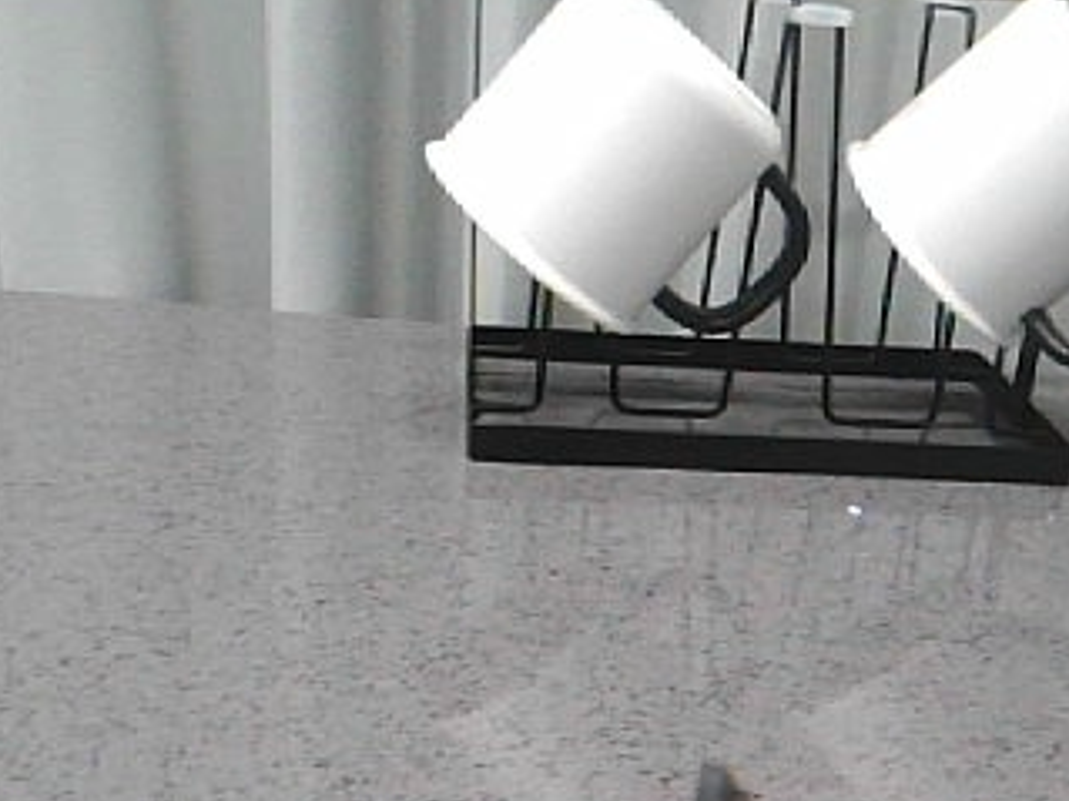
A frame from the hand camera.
Compared with the black mug rack at [849, 400], the cup sits to the left in the photo.
For the cup versus the black mug rack at [849, 400] in the camera frame, the vertical direction is up.
